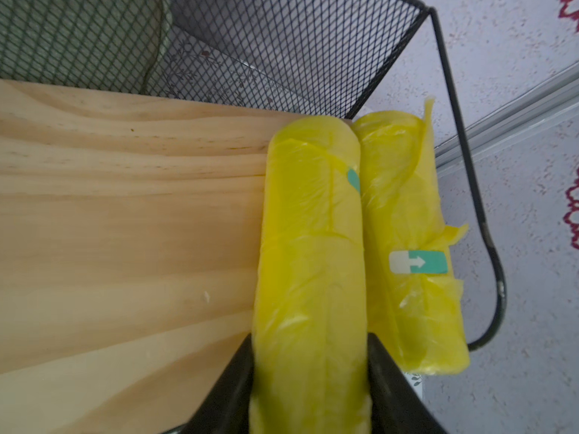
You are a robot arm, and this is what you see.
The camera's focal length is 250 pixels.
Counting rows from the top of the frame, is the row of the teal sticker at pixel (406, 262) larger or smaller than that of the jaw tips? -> Smaller
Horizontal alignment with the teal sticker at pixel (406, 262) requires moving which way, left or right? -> Right
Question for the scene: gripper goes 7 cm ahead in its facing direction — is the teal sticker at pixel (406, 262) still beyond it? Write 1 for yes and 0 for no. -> 0
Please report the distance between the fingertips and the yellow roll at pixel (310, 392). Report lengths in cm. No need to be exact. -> About 2 cm
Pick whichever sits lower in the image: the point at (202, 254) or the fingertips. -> The fingertips
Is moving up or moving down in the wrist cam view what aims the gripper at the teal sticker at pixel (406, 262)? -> Up
